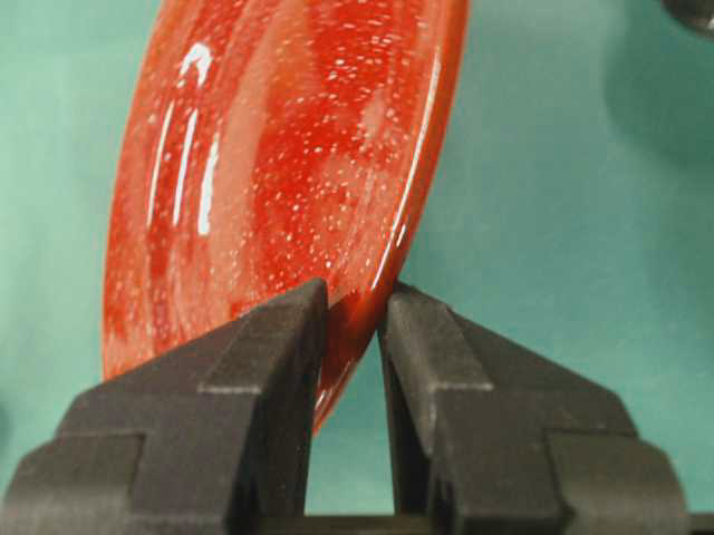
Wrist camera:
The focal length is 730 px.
Input: From where the camera stands, is the spot at (459, 343) or the spot at (591, 23) closer? Answer in a sentence.
Output: Weighing the spot at (459, 343) against the spot at (591, 23) for camera distance, the nearer is the spot at (459, 343).
Input: The spot at (27, 241) — depth? Give it in cm. Answer in a sentence.
Output: The distance between the camera and the spot at (27, 241) comes out to 35.7 cm.
Input: camera to the spot at (367, 372) distance pls
Give it in cm. Answer in a sentence.
Output: Relative to the camera, the spot at (367, 372) sits at a depth of 30.8 cm.
